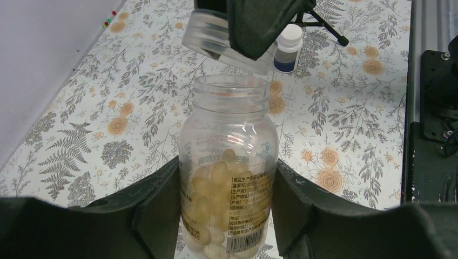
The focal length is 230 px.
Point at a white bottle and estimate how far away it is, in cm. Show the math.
Location: (290, 41)
Edge pixels: (285, 73), (292, 24)
Size in pixels = sqrt((292 - 285)^2 + (73 - 24)^2) = 49 px
Physical size: about 9.3 cm
Distance = focal length * physical size / size in pixels = 230 * 9.3 / 49 = 43.7 cm
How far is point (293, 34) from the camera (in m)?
0.411
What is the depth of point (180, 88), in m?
0.493
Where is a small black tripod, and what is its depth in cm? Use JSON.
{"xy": [322, 24], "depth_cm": 48.7}
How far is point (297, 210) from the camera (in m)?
0.084
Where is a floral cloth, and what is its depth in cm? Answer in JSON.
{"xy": [102, 137], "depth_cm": 46.0}
